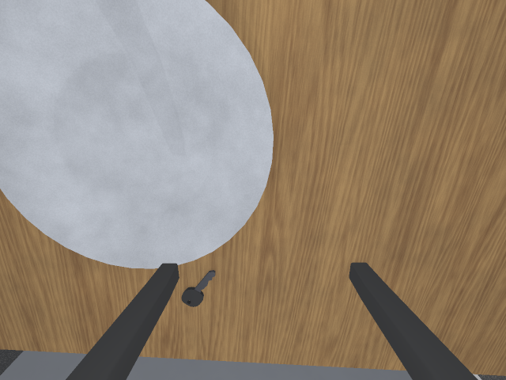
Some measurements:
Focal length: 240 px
- in-plane offset from the gripper's centerline to the key: left: 2.4 inches, then down: 3.0 inches
- required lateral move for the plate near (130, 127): left
- Up or down in image to aim the gripper at the plate: up
- pixel (340, 145) left-right relation to gripper: right
- move to pixel (143, 100) in tool frame: left: 3.3 inches, then up: 3.7 inches, then forward: 2.6 inches
- pixel (295, 165) position wrt fingertips: right: 1.0 inches, then up: 1.8 inches, then forward: 2.8 inches
- the key depth estimate: 8.8 inches
